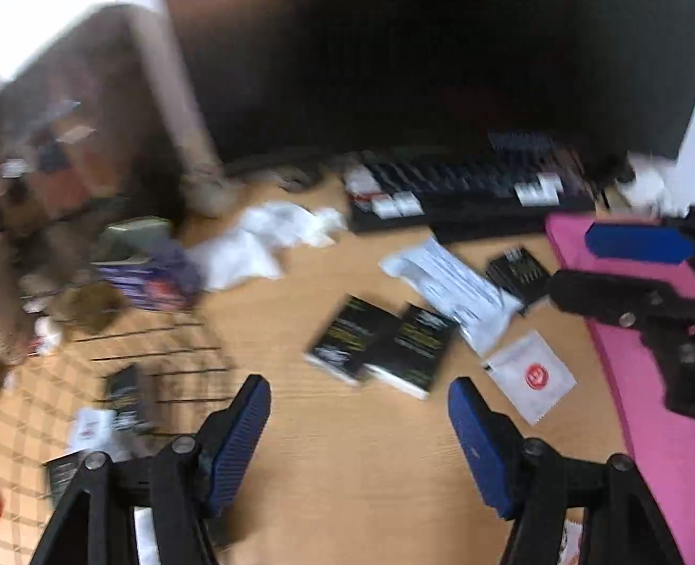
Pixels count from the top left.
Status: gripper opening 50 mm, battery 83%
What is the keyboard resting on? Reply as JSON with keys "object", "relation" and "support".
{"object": "keyboard", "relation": "on", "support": "wooden desk"}
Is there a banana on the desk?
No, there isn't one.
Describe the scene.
A cluttered wooden desk holds small black boxes, white packets and crumpled white material, with a wire basket on the left and something flat and pink on the right. A black keyboard and a dark screen are at the back. Black and blue gripper fingers reach in from the edges.
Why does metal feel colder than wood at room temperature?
Metal conducts heat away from your skin faster than wood does.
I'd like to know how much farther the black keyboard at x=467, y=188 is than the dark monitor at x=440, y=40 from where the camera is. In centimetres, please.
13.8 cm
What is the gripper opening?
The gripper opening is 50 mm.
